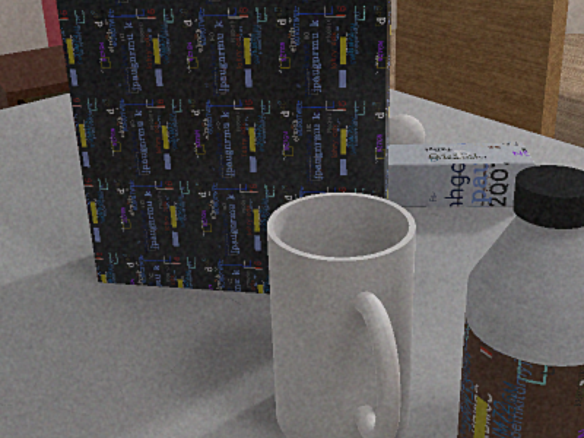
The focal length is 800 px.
Euclidean the bottle at pixel (539,358)–the point at (507,281): 1.2 inches
camera proximity the mug at pixel (335,324) vs the bottle at pixel (539,358): The bottle
depth to the point at (243,206): 20.1 inches
distance camera to the point at (507,281): 12.5 inches
